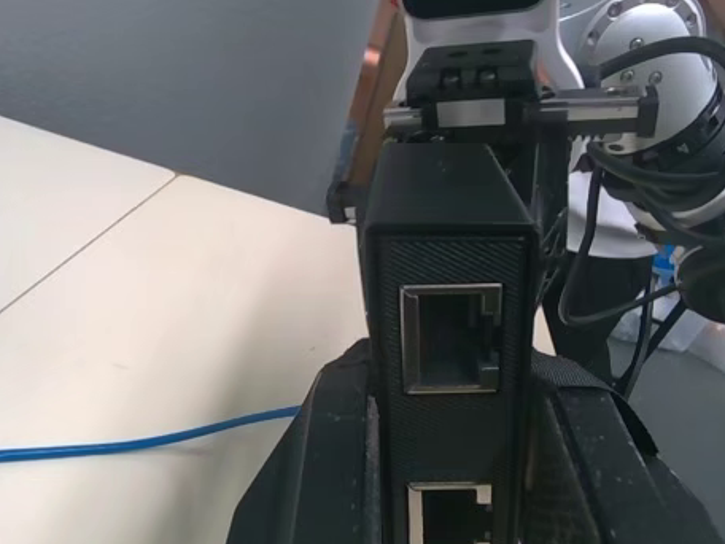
The distance between the lens and the point at (x=530, y=126) is 0.170 meters.
Looking at the point at (x=207, y=450) and the point at (x=501, y=252), the camera sits closer to the point at (x=501, y=252).
Seen from the camera, the point at (x=665, y=242) lies at a depth of 0.325 meters.
Along the camera's viewing axis, the point at (x=479, y=470) is 0.081 meters out.
Looking through the camera, the point at (x=193, y=404) is about 0.349 meters away.
The camera sees the point at (x=515, y=244) at a depth of 0.075 meters.
